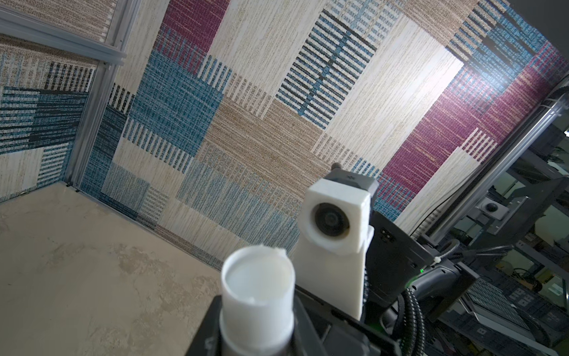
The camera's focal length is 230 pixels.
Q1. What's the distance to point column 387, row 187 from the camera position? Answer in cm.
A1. Its depth is about 69.8cm.

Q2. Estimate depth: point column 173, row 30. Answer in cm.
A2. 54.3cm from the camera.

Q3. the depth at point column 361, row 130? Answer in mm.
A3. Point column 361, row 130 sits about 640mm away.

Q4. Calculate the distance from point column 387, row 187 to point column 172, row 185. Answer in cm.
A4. Best guess: 64.2cm.

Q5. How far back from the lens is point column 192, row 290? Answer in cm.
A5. Around 56.7cm.

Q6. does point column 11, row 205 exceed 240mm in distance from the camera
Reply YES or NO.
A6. YES.

